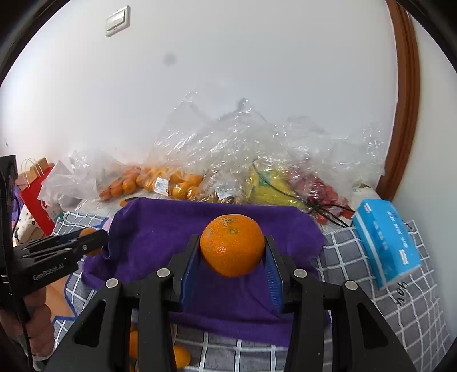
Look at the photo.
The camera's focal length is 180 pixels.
Q: If the purple towel at <150, 230> were knocked straight sideways toward the farther of the photo's left and right edges, which edge would it head for, right or left?
A: right
Q: Suppose the lens faces north horizontally: is the purple towel at <150, 230> more to the east or west of the image centre?
A: west
Q: In the camera image, which way should you move to go from the large orange at <232, 242> toward the small orange at <129, 186>, left or right?
A: left
Q: If a line-scan sensor read this frame column by column starting from the left edge, which would it capture first, the large orange at <232, 242> or the small orange at <129, 186>?
A: the small orange
